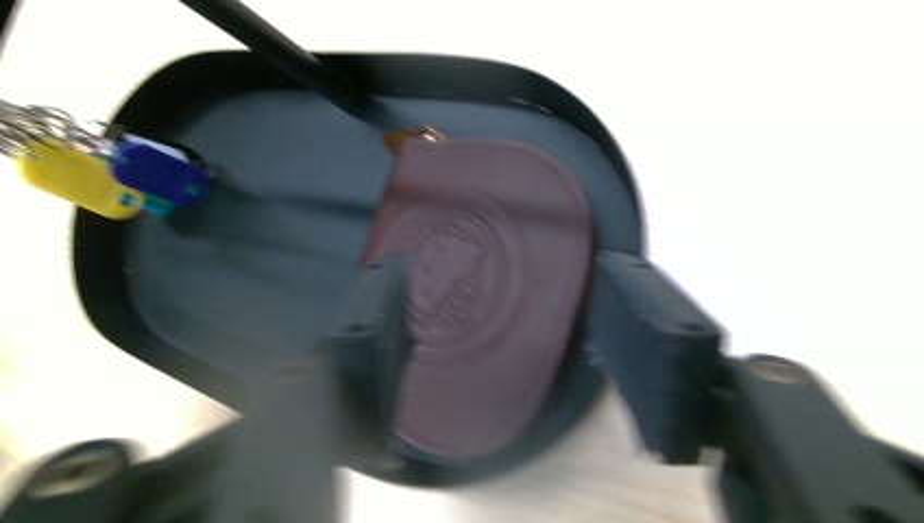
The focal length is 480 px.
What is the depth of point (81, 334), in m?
0.282
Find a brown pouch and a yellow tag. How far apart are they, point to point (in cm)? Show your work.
Brown pouch: at (482, 212), depth ≈ 16.2 cm
Yellow tag: at (62, 168), depth ≈ 19.2 cm
Difference across the image ≈ 17.2 cm
Depth difference = 19.2 - 16.2 = 3.0 cm
Straight-line distance = sqrt(difference across the image^2 + depth difference^2) = sqrt(17.2^2 + 3.0^2) = 17.5 cm
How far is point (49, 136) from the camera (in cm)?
18.8
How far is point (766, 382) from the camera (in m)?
0.066
